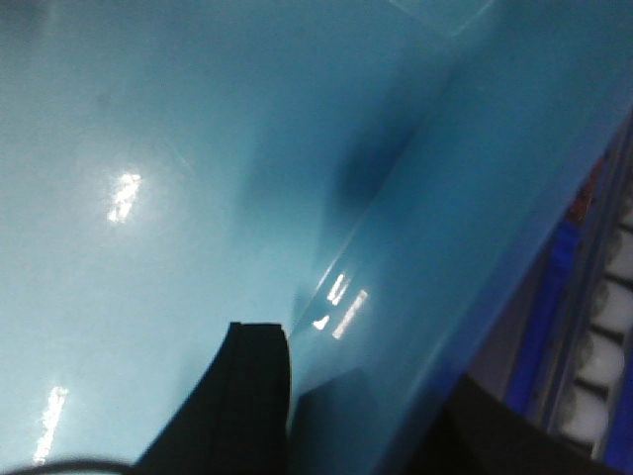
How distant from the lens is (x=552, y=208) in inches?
2.88

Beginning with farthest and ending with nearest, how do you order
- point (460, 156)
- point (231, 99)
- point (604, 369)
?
point (604, 369) > point (231, 99) > point (460, 156)

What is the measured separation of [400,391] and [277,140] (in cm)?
9.8

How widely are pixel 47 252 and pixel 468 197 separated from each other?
0.410ft

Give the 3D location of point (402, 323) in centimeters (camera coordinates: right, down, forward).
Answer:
(1.7, 2.0, 9.4)

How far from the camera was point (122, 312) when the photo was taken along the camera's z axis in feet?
0.515

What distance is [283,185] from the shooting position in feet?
0.515

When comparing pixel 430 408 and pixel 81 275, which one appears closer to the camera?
pixel 430 408

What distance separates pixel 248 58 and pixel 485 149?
0.257ft

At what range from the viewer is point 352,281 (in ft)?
0.484

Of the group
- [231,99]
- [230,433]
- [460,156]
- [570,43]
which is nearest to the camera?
[230,433]

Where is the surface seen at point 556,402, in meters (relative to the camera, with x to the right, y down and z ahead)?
(0.138, 0.103, 0.282)

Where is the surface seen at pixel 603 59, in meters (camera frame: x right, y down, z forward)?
(0.045, -0.025, 0.077)

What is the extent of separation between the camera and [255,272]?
16.0cm

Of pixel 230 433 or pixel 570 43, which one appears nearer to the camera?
pixel 230 433

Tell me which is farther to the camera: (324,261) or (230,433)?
(324,261)

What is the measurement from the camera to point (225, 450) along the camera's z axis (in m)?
0.067

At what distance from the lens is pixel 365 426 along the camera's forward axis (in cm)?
8.0

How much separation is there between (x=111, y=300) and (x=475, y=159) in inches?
4.60

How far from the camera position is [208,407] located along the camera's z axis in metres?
0.078

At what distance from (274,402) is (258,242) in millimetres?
84

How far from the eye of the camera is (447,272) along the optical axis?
0.089 m

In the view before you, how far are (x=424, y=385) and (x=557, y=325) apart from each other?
0.289m
